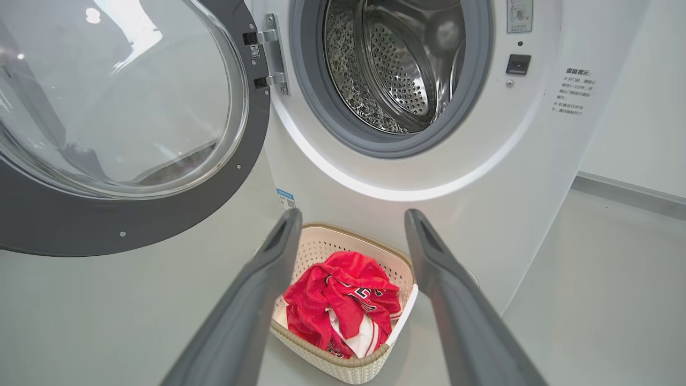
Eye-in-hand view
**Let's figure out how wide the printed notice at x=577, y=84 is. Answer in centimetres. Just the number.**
3.1

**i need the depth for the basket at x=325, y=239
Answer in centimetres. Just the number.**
55.8

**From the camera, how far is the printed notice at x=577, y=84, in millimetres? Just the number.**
248

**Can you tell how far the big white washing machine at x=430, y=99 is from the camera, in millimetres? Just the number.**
692

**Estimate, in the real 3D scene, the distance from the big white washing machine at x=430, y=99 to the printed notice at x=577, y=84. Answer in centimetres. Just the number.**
47.4

